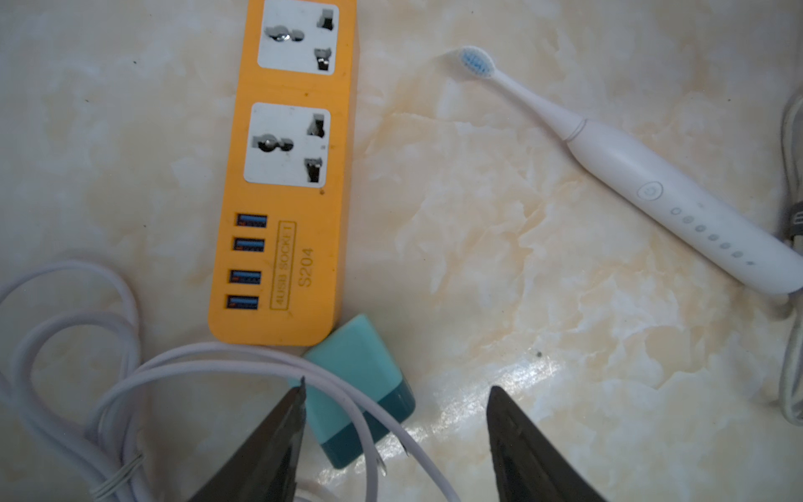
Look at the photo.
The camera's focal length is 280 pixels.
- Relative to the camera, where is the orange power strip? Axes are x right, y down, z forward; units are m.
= (-0.049, -0.025, 0.120)
